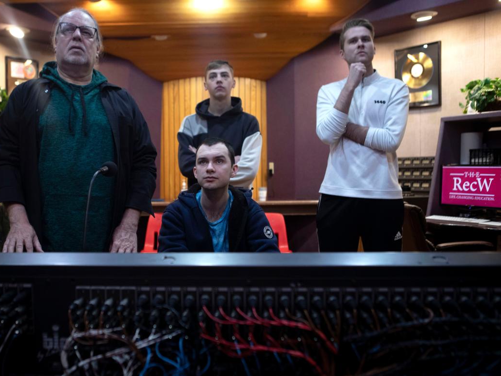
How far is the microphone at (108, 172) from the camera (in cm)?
127.9
